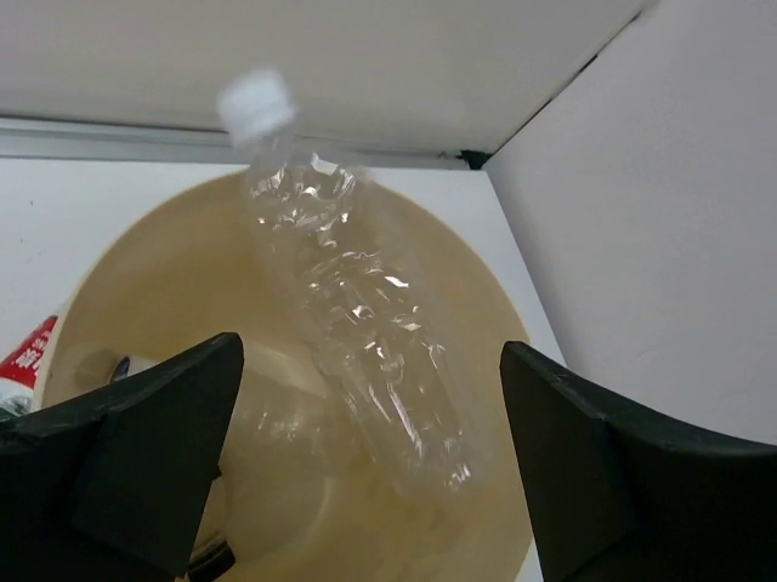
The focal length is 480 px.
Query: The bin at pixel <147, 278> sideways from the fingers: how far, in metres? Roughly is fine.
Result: Close to 0.11 metres left.
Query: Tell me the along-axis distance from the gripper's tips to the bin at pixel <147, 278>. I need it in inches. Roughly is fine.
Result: Roughly 3 inches ahead of the tips.
